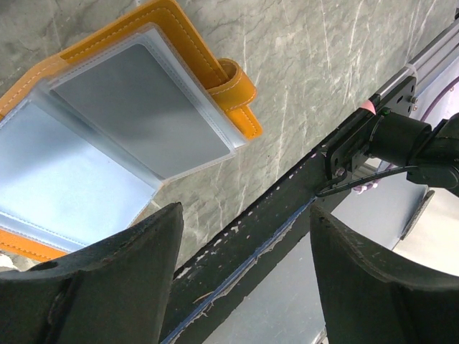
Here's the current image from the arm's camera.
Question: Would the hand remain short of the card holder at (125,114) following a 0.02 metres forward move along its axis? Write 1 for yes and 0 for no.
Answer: 1

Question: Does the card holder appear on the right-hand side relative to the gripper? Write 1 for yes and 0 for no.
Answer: 0

